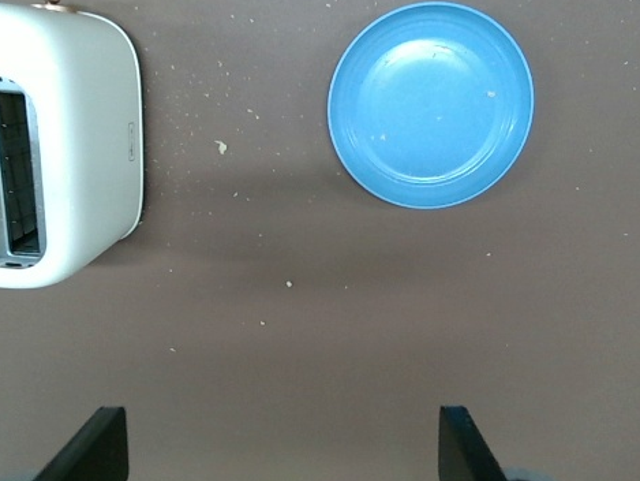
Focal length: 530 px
Q1. If a tag for the gripper must sit beside it facing the toaster, should it go on the gripper's left or right side?
(A) left
(B) right
A1. A

Q2. Rotate the picture 90 degrees clockwise: which edge, bottom or top, is the toaster now closer to?
(A) top
(B) bottom
A2. A

Q3. If the camera turned toward the blue plate at pixel <430, 92> and badly overshot, from which edge of the view would the blue plate at pixel <430, 92> leave, right or left?
(A) right
(B) left
A3. B

Q4. Want the blue plate at pixel <430, 92> farther from the image centre? Push it from which side, left or right?
(A) left
(B) right
A4. A

